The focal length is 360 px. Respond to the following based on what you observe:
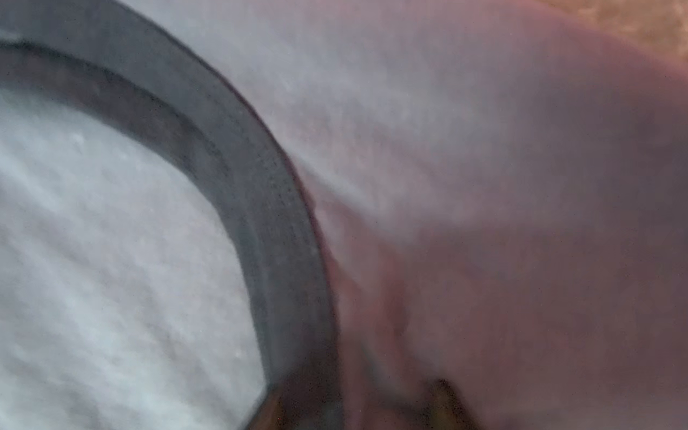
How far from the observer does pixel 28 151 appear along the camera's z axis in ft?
0.322

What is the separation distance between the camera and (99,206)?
0.098m

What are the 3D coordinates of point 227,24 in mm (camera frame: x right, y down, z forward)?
(-31, -49, 97)

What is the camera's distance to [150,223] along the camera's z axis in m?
0.099

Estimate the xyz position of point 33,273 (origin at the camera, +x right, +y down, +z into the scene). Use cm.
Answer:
(-8.3, 1.5, 10.0)

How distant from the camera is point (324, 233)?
3.94 inches

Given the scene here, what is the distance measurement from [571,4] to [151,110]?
118mm

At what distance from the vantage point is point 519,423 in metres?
0.096

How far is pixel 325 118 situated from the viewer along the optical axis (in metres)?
0.099

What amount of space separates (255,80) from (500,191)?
7.2cm

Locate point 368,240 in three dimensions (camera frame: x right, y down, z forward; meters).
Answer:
(0.007, 0.006, 0.101)

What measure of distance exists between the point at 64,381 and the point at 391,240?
93mm

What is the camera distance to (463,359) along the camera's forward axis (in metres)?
0.098

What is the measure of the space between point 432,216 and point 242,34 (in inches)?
2.72

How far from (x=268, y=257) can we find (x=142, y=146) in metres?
0.043

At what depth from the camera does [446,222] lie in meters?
0.099

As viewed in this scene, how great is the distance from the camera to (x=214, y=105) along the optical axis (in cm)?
9.6
